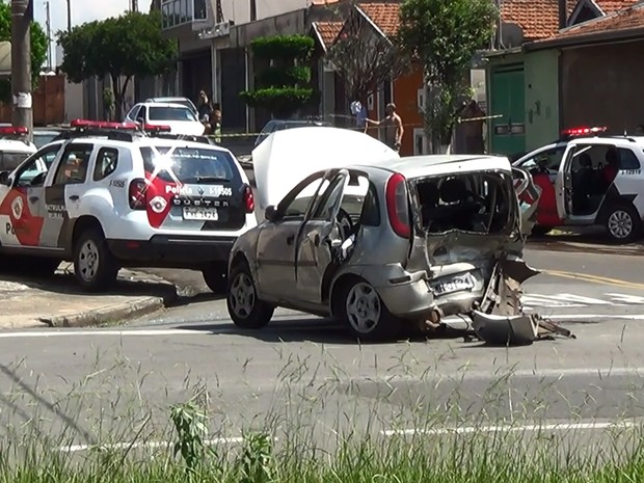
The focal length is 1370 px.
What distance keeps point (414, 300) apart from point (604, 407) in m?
3.06

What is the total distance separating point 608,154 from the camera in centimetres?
2253

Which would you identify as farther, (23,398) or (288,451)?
(23,398)

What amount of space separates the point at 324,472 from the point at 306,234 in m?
6.73

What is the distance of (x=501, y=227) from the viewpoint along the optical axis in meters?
12.2

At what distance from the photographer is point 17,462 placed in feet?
19.6

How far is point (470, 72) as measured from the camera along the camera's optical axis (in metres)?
35.5

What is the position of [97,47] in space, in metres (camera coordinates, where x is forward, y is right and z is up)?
(64.81, -10.64, 9.19)

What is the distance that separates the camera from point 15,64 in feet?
69.4

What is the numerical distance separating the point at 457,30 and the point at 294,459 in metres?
27.8

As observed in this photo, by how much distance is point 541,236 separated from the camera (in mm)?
23938

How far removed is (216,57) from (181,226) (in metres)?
43.7

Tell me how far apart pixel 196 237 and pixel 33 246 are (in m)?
2.63

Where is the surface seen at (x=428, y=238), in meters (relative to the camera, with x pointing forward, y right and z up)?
(11.73, 0.91, 0.03)

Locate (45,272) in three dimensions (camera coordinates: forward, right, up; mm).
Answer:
(18391, -3717, -418)

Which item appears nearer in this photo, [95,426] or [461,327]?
[95,426]

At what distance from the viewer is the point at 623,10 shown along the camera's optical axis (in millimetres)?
31344

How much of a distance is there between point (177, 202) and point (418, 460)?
988cm

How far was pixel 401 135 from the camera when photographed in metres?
33.6

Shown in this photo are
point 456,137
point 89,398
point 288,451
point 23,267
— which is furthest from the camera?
point 456,137

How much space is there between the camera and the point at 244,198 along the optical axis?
15914mm

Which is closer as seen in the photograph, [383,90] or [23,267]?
[23,267]

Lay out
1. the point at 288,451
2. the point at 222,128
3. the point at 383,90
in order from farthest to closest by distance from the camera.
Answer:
the point at 222,128, the point at 383,90, the point at 288,451
